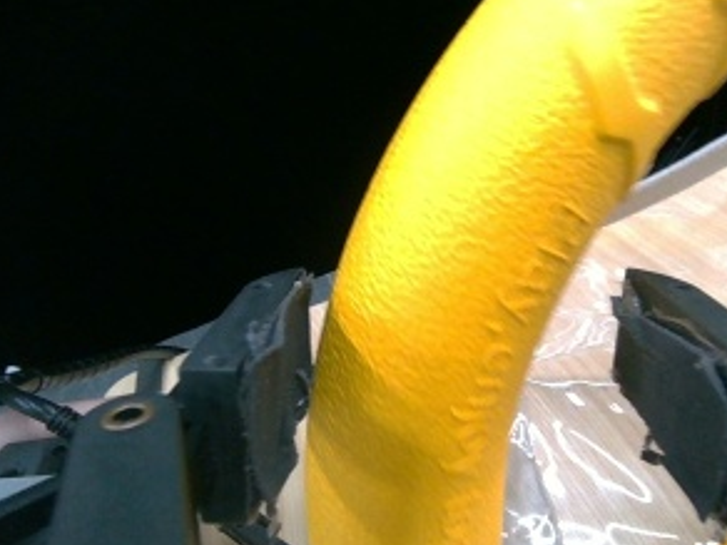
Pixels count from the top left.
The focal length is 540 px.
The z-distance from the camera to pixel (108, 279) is 116.3cm.
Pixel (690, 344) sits 7.4cm from the camera.
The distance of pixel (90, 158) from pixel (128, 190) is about 8.1cm.
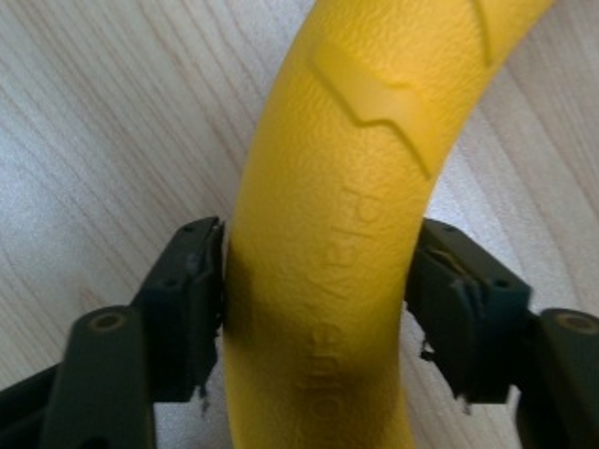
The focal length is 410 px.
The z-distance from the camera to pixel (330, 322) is 6.6cm.
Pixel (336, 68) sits 6.3cm from the camera.
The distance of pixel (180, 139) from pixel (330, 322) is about 6.7cm.
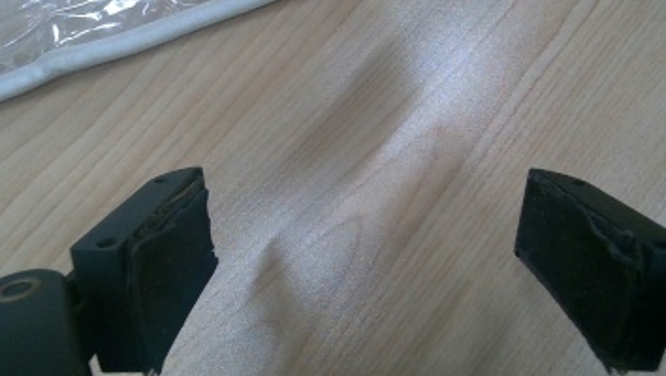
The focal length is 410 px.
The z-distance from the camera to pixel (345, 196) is 13.3cm.
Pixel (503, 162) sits 13.1cm from the camera.
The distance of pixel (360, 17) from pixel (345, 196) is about 7.1cm.
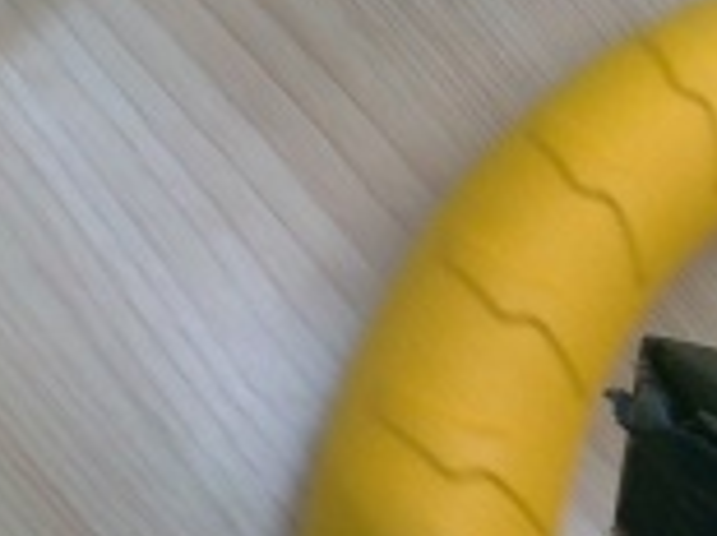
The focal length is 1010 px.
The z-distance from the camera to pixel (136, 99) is 21.0cm.
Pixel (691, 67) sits 18.7cm from the camera.
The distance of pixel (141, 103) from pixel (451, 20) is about 7.1cm.
